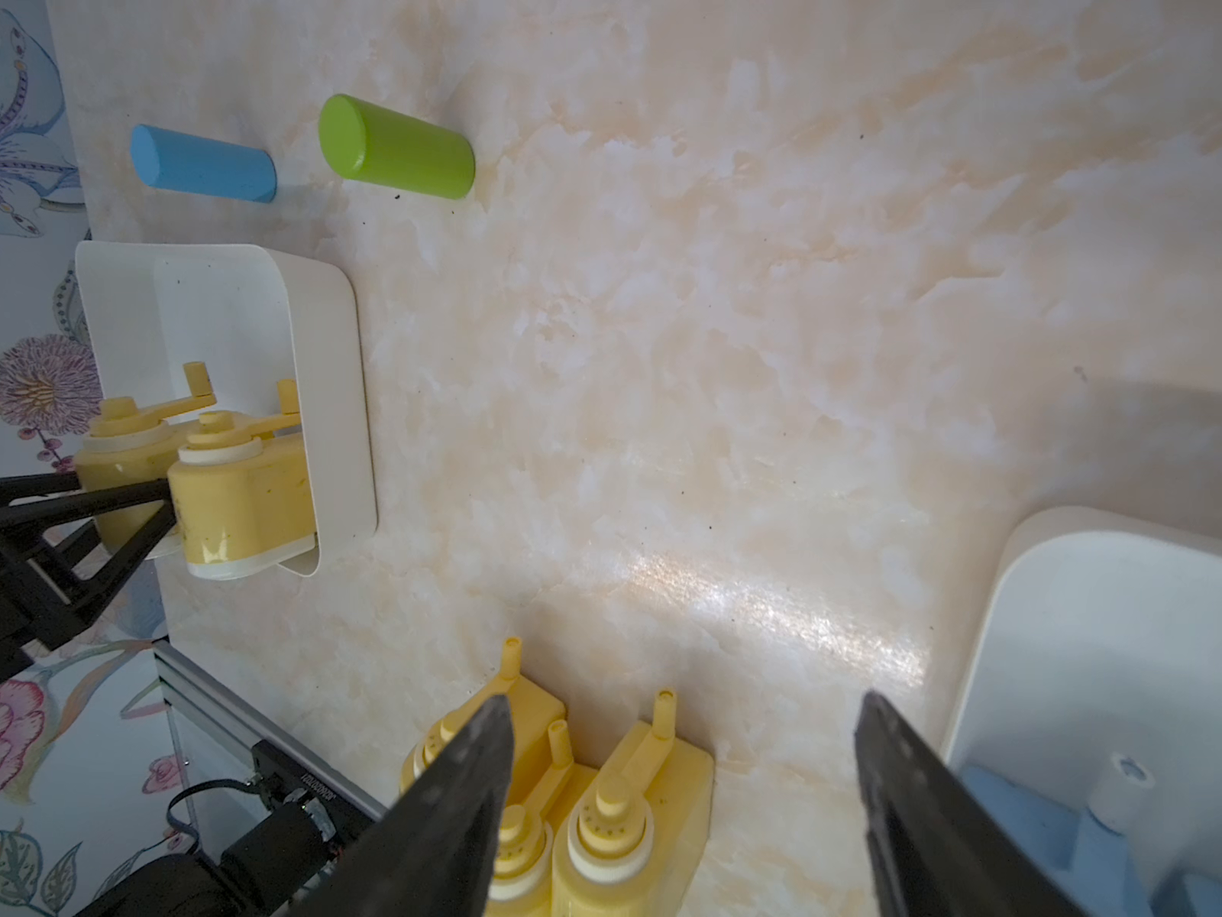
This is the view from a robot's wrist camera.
> Width of the green cylinder @ column 382, row 147 greater than 5.7 cm?
a: Yes b: No
b
